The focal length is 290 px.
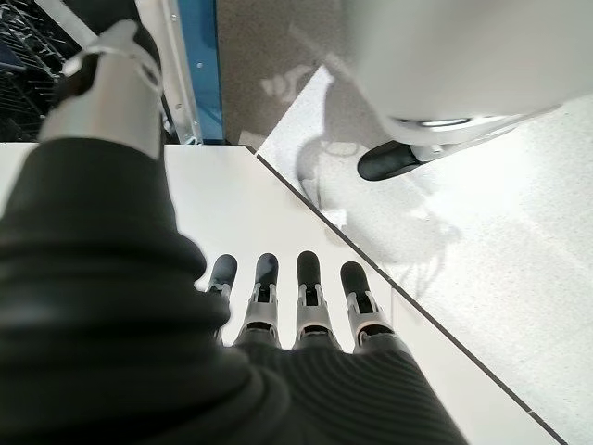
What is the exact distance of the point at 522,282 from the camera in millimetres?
559

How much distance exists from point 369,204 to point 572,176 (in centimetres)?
33.1

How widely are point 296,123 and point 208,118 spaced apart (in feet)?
0.81

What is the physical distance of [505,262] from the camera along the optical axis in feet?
1.85

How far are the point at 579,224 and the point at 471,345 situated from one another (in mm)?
299

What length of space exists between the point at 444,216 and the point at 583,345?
12.87 inches

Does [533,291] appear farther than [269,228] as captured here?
Yes

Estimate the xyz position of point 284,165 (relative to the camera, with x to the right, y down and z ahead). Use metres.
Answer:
(0.018, -0.096, 0.668)

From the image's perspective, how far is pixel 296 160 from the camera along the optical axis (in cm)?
65.7

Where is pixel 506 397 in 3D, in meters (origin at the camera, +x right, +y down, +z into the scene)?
(0.372, 0.309, 0.483)

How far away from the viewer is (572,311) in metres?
0.54

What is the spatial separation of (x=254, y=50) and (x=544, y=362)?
0.86 meters

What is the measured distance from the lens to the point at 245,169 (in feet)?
1.62

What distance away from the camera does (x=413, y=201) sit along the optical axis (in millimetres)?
596

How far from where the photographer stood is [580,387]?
1.777 ft

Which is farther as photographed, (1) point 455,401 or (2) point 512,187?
(2) point 512,187

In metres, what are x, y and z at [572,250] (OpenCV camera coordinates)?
(0.521, 0.077, 0.525)

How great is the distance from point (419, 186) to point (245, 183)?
14.25 inches

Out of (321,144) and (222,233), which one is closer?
(222,233)

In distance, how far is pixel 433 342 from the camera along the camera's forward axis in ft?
1.51

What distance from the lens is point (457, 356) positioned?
479 millimetres
